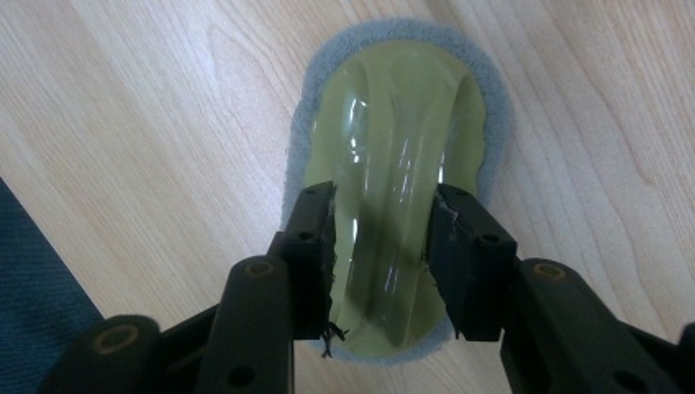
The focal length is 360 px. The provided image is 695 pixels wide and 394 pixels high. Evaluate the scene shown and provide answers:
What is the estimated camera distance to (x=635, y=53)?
14.0 cm

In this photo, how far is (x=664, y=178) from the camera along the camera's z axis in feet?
0.490

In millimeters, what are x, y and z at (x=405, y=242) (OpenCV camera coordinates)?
(16, 13, 98)

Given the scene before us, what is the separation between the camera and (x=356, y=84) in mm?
96

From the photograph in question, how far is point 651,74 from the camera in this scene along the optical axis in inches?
5.55

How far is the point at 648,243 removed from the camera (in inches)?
6.15

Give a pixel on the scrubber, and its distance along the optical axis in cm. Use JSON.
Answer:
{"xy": [399, 176], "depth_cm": 9.5}

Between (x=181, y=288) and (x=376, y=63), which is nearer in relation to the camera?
(x=376, y=63)

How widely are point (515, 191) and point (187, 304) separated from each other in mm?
163

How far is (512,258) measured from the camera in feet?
0.237

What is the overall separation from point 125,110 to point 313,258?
13.3 centimetres

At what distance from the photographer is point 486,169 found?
0.154 metres

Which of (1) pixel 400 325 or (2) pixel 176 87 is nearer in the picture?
(1) pixel 400 325

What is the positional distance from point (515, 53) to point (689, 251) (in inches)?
4.61

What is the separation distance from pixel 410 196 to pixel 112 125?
141 millimetres

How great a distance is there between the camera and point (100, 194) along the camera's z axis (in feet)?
0.546

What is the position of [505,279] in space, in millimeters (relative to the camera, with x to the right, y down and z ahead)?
(33, 17, 73)

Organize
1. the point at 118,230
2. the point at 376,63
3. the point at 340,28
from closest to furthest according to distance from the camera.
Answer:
the point at 376,63
the point at 340,28
the point at 118,230
